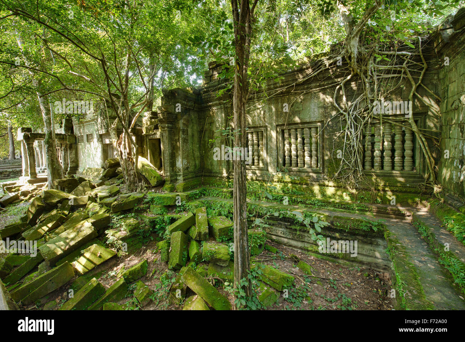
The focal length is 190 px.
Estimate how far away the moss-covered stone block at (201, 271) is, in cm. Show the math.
Endpoints: (204, 264), (204, 277)
Real size ≈ 24.6 cm
Apparent size = 277 − 264 = 13 px
Depth = focal length × real size / apparent size = 190 × 24.6 / 13 = 359.5 cm
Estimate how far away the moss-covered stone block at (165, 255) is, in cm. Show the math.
Endpoints: (165, 247), (165, 262)
Real size ≈ 31.5 cm
Apparent size = 262 − 247 = 15 px
Depth = focal length × real size / apparent size = 190 × 31.5 / 15 = 399.0 cm
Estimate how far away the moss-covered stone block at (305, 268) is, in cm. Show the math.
Endpoints: (297, 263), (312, 274)
Real size ≈ 34.8 cm
Apparent size = √((312 − 297)² + (274 − 263)²) = 19 px
Depth = focal length × real size / apparent size = 190 × 34.8 / 19 = 348.0 cm
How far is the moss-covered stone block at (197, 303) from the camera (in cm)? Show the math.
Endpoints: (182, 309), (209, 309)
Real size ≈ 36.8 cm
Apparent size = 209 − 182 = 27 px
Depth = focal length × real size / apparent size = 190 × 36.8 / 27 = 259.0 cm
